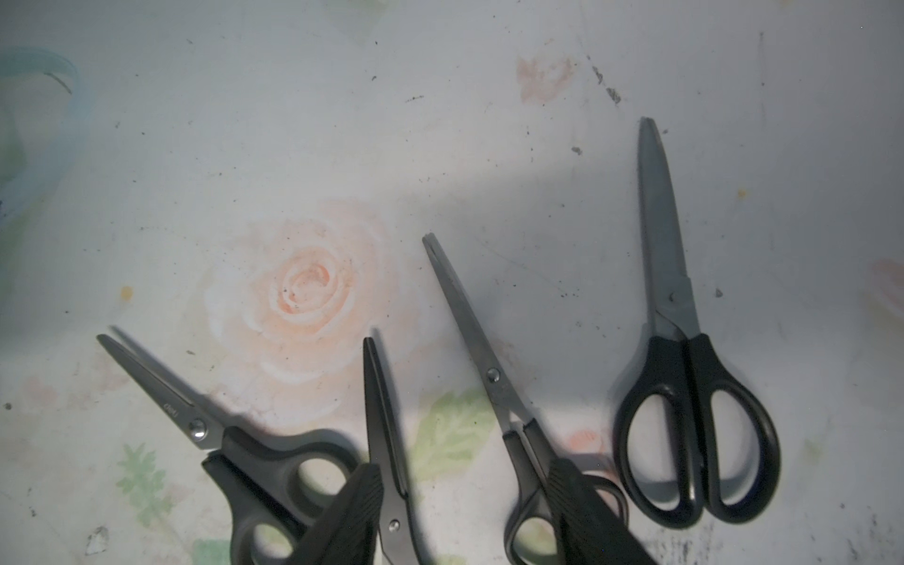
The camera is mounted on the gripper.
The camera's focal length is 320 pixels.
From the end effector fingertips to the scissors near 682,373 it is 111 millimetres.
